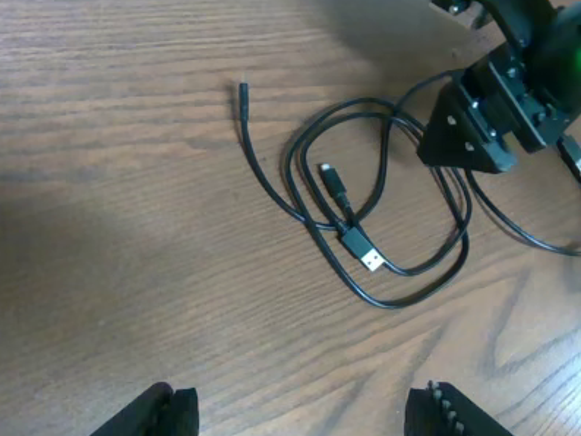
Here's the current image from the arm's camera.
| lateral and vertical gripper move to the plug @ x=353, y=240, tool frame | 35 millimeters right and 76 millimeters down |
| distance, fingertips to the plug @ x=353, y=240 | 248 millimeters |
